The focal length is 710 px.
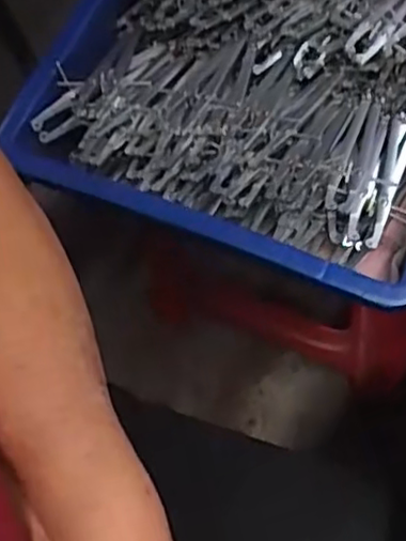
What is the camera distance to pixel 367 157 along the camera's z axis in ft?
1.456

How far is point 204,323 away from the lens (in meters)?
1.051

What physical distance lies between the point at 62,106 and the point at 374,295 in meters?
0.243

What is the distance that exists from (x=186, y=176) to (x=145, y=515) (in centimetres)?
27.0

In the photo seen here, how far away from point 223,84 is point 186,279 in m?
0.604

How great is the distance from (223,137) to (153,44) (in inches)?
4.61

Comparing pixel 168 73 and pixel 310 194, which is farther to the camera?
pixel 168 73

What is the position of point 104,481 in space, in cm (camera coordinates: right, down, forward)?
(-3.1, 6.8, 23.2)

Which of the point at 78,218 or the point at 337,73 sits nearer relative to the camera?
the point at 337,73

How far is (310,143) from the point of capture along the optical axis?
44.1 cm

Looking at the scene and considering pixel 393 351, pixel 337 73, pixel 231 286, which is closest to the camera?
pixel 337 73

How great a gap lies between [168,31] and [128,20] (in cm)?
3.8

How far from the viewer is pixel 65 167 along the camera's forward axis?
0.461m

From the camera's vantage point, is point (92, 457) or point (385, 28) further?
point (385, 28)

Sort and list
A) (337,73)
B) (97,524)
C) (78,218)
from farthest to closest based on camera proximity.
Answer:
(78,218) > (337,73) > (97,524)

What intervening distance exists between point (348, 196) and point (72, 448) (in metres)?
0.248

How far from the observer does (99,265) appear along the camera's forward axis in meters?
1.063

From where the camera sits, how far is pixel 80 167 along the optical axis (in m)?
0.460

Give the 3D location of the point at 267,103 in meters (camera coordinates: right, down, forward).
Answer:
(0.044, -0.112, 0.467)

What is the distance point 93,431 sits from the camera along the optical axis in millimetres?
241

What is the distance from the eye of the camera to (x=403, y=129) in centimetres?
47.2

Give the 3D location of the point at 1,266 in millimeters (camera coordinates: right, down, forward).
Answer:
(-70, -1, 256)

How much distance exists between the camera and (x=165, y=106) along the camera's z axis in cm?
47.0
